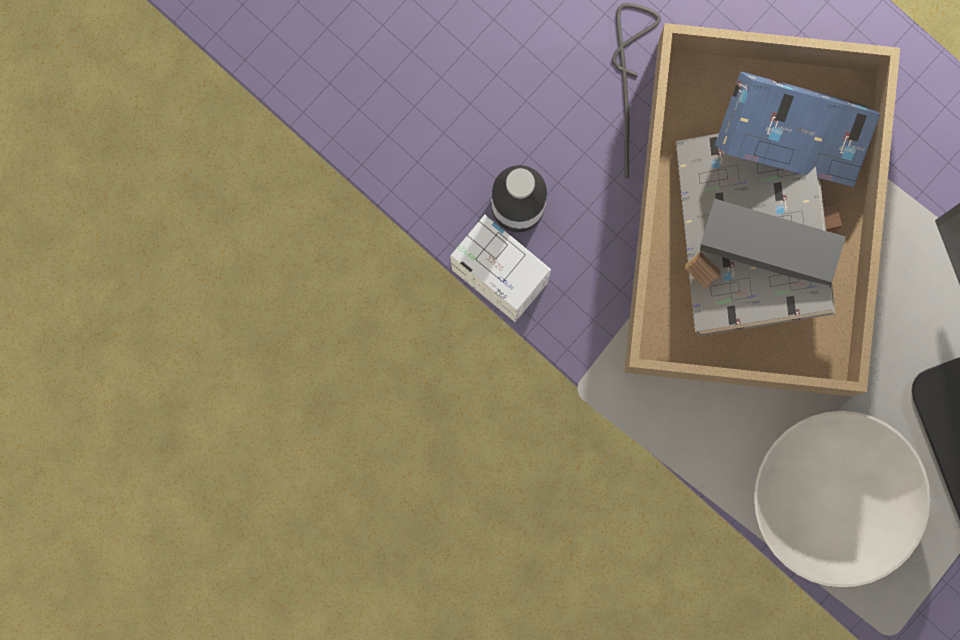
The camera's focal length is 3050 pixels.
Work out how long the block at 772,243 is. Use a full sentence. The object referred to as the block at 772,243 is roughly 15 cm long.
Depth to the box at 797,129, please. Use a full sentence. Relative to the camera, the box at 797,129 sits at a depth of 336 cm.
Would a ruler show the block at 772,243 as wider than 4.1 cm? Yes
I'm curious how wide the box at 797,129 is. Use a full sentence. For the box at 797,129, the width is 9 cm.
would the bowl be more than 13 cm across Yes
